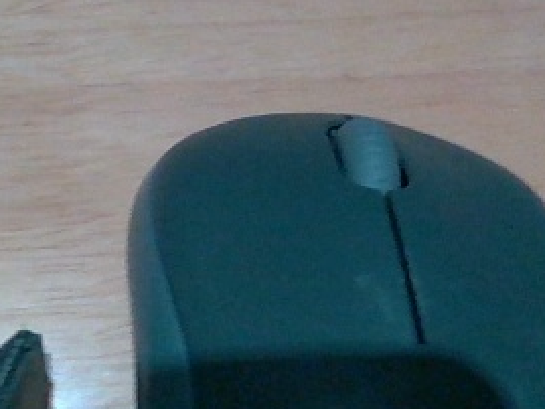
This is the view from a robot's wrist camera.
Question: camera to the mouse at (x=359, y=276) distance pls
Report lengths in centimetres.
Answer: I'd estimate 8.7 centimetres.

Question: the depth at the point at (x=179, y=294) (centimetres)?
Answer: Approximately 8.7 centimetres.

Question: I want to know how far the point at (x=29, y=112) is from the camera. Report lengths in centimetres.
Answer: I'd estimate 12.8 centimetres.

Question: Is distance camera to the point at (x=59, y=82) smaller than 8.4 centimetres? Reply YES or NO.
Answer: NO

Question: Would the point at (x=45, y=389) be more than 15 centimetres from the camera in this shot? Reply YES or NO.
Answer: NO

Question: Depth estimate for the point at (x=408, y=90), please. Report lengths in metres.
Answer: It's about 0.143 metres away.

